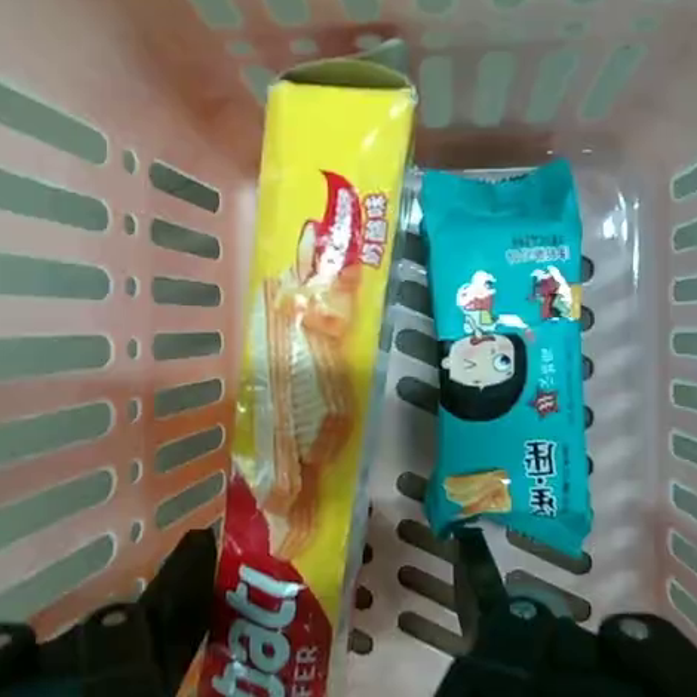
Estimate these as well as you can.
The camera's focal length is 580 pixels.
### The yellow box at (318,326) — how much sideways and how much up or down to line up? Report lengths in centimetres. A rough figure will do.
Left: 0 centimetres, then up: 6 centimetres

### Is the gripper more to the left than the teal box at (509,371) is? Reply YES or NO.
YES

### How far must I push the gripper forward so the fingertips line up with the teal box at (509,371)? Report lengths in centimetres. A rough figure will do.
3 centimetres

